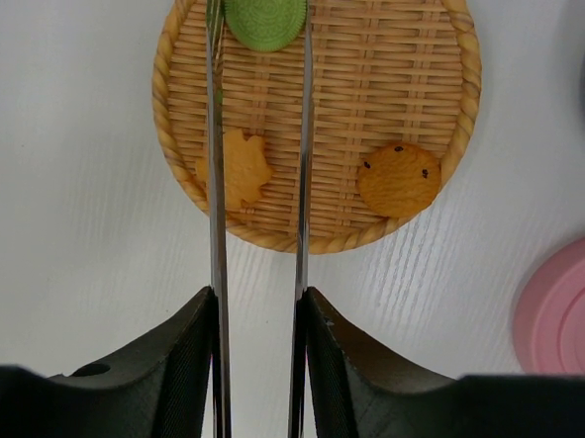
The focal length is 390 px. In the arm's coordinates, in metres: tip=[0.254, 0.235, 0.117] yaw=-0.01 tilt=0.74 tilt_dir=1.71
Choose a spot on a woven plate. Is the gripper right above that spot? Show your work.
Woven plate: pixel (399, 66)
Going straight down, the gripper lands at: (278, 255)
Gap right in the picture ≈ 0.065 m
Gap up in the picture ≈ 0.106 m
Picture right, in the arm's axes = (cos(yaw), sin(yaw)) = (cos(-0.01), sin(-0.01)) = (1.000, -0.010)
Picture up, in the arm's axes = (-sin(yaw), cos(yaw)) = (0.010, 1.000)
Move = gap right * picture right + gap up * picture up = 0.065 * (1.000, -0.010) + 0.106 * (0.010, 1.000) = (0.066, 0.105) m
New position = tip + move = (0.254, 0.235) + (0.066, 0.105) = (0.320, 0.340) m
Distance to move = sqrt(0.066^2 + 0.105^2) = 0.124 m
Lined up (within 0.02 m)? 0.124 >= 0.02, so no
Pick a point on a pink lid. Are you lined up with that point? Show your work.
Pink lid: pixel (548, 326)
Going straight down, the gripper lands at: (278, 255)
Gap right in the picture ≈ 0.157 m
Gap up in the picture ≈ -0.038 m
Picture right, in the arm's axes = (cos(yaw), sin(yaw)) = (cos(-0.01), sin(-0.01)) = (1.000, -0.010)
Picture up, in the arm's axes = (-sin(yaw), cos(yaw)) = (0.010, 1.000)
Move = gap right * picture right + gap up * picture up = 0.157 * (1.000, -0.010) + (-0.038) * (0.010, 1.000) = (0.157, -0.040) m
New position = tip + move = (0.254, 0.235) + (0.157, -0.040) = (0.411, 0.195) m
Distance to move = sqrt(0.157^2 + (-0.040)^2) = 0.162 m
Lined up (within 0.02 m)? 0.162 >= 0.02, so no
